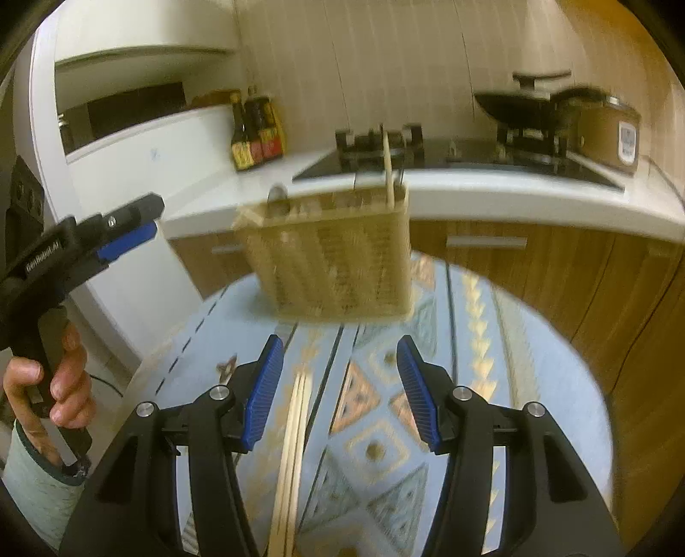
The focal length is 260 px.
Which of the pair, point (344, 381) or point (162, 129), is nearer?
point (344, 381)

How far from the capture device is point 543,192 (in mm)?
291

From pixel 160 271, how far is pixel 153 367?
30.8 cm

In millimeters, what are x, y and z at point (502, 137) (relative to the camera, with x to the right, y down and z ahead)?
(404, -355, 503)

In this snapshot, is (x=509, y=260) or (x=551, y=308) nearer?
(x=509, y=260)

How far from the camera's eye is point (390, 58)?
634 mm

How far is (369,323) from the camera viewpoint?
1.015 ft

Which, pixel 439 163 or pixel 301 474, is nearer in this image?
pixel 301 474

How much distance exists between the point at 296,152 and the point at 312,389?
0.900 meters

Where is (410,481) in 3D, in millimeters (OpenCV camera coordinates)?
(55, 163, 161)

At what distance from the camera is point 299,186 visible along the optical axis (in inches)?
17.79

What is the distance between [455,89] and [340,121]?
42.3 centimetres

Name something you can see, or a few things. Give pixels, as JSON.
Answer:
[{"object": "pale sleeve", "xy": [34, 484]}]

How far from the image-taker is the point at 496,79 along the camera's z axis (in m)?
0.572

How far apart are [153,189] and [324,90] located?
2.127 ft

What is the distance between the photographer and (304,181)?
0.470 m

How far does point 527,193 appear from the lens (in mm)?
299

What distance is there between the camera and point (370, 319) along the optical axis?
0.307m
